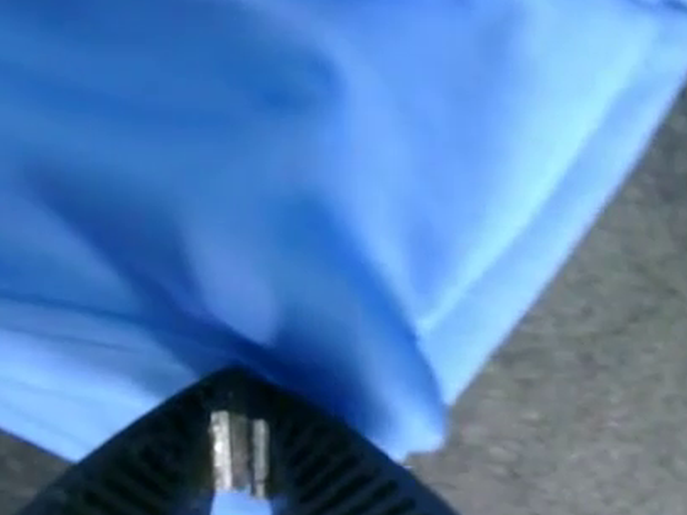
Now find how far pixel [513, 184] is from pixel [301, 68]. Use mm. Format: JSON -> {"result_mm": 38}
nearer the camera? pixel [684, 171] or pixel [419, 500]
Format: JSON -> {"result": "pixel [419, 500]"}
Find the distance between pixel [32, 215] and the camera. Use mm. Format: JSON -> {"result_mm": 118}
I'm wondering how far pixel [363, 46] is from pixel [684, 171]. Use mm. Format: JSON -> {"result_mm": 54}
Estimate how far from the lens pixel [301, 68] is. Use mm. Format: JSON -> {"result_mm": 115}
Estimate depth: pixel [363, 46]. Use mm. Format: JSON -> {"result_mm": 115}
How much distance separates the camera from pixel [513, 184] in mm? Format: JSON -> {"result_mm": 123}
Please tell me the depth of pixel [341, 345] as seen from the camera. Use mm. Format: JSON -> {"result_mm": 124}
